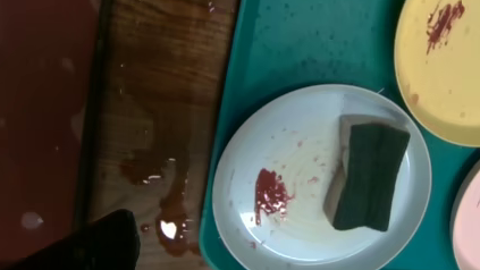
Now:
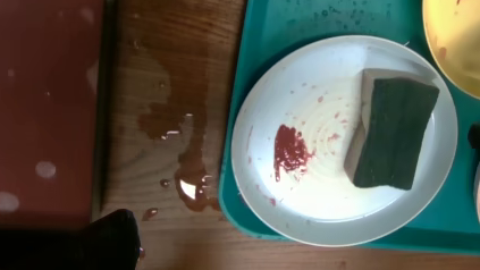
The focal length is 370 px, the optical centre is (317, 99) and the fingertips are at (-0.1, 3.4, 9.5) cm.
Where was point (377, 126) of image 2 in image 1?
[355, 169]
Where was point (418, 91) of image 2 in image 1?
[390, 135]
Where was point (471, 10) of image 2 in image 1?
[440, 60]
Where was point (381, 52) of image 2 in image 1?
[357, 99]
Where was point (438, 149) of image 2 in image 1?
[414, 191]
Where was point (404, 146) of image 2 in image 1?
[379, 189]
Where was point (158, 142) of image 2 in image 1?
[140, 187]
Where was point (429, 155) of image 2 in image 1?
[405, 197]
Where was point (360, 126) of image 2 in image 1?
[339, 169]
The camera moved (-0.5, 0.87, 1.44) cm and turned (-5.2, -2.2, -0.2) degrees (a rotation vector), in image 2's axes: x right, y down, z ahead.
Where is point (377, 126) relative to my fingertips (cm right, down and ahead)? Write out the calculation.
Match in image 1: (355, 169)
Lens distortion: small
Without the rotation = (355, 169) rotated by (5.2, 2.2, 0.2) degrees = (369, 135)
Disparity in y = 135 - 126 = 9 px, too small to triangulate
Estimated depth ≈ 28.0 cm
Right of the camera = (x - centre x) * depth / focal length = (377 - 317) * 28.0 / 370 = 4.5 cm
Down from the camera = (y - centre y) * depth / focal length = (126 - 99) * 28.0 / 370 = 2.0 cm
Offset = (right, down, depth) - fingertips = (4.5, 2.0, 28.0) - (-0.1, 3.4, 9.5) = (4.6, -1.4, 18.5) cm
Between the fingers? no
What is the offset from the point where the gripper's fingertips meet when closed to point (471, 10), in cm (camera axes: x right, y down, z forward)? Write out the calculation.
Match in image 1: (440, 60)
Lens distortion: small
Without the rotation = (440, 60) rotated by (5.2, 2.2, 0.2) degrees = (458, 25)
Disparity in y = 25 - 10 = 15 px
Pixels from centre = 25 - 99 = -74 px
Depth = (focal length * move down - pixels from centre * move ahead) / disparity = (370 * 0.87 - (-74) * 1.44) / 15 = (321.9 - (-106.56)) / 15 = 428.46 / 15 = 28.6 cm
Right of the camera = (x - centre x) * depth / focal length = (471 - 317) * 28.6 / 370 = 11.9 cm
Down from the camera = (y - centre y) * depth / focal length = (10 - 99) * 28.6 / 370 = -6.9 cm
Offset = (right, down, depth) - fingertips = (11.9, -6.9, 28.6) - (-0.1, 3.4, 9.5) = (12.0, -10.3, 19.1) cm
Between the fingers? no
